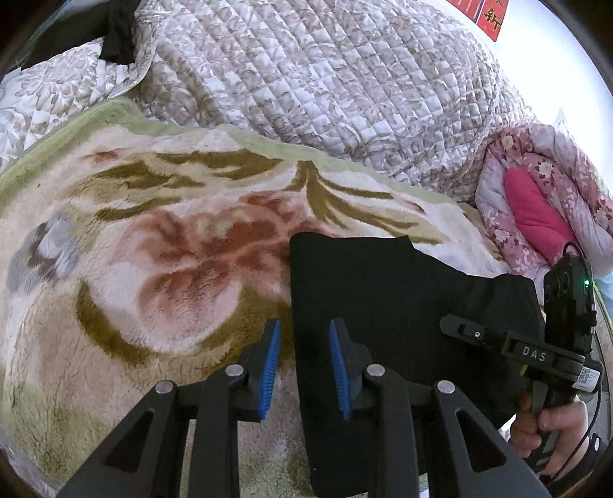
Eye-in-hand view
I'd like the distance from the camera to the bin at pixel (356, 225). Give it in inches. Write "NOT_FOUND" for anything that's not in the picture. NOT_FOUND
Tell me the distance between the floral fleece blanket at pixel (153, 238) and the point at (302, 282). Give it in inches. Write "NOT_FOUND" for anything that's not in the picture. 5.3 inches.
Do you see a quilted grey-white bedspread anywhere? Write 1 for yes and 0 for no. 1
